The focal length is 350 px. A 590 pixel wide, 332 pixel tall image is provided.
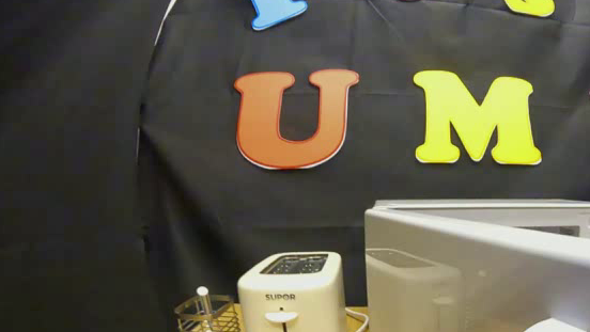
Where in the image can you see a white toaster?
(293, 319)

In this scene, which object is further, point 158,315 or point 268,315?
point 158,315

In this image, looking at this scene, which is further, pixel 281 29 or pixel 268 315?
pixel 281 29

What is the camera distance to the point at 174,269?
2.597 feet

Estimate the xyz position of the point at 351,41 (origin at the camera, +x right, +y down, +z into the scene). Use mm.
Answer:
(113, -364, 816)

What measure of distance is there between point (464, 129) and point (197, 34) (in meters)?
0.771

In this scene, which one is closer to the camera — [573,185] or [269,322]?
[269,322]

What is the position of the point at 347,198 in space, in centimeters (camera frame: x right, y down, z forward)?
(11.5, 7.9, 73.7)

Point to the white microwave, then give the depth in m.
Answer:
(562, 220), 0.291 m

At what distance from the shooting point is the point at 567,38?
2.325 ft

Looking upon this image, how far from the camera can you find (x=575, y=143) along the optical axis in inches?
25.53

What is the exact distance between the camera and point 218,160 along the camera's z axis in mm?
804

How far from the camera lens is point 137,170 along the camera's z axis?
77.4 cm

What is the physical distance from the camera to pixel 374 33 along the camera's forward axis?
2.657 feet

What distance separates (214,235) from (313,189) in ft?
0.869

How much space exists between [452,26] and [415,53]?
153 mm

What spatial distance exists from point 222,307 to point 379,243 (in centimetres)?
26.7

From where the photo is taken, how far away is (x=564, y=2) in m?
0.731

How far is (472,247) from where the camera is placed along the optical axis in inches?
6.61
